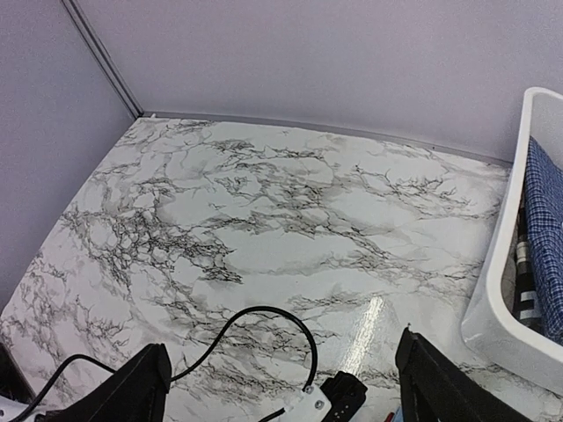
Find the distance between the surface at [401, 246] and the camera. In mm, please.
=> 390 millimeters
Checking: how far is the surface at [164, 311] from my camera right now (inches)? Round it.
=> 17 inches
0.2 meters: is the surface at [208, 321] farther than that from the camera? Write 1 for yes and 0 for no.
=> 1
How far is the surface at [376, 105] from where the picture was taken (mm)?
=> 484 millimeters
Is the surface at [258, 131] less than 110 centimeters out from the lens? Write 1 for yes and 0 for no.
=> 1
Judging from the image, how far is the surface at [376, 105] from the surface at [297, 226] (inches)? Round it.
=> 10 inches
